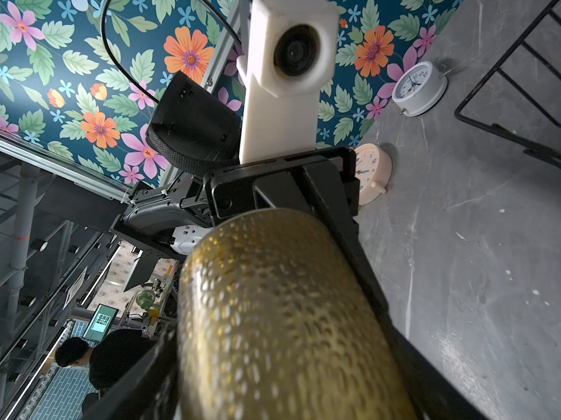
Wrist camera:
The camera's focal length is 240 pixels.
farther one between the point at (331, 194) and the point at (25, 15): the point at (25, 15)
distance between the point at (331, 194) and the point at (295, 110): 2.0 inches
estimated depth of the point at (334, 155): 6.3 inches
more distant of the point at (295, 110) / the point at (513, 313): the point at (513, 313)
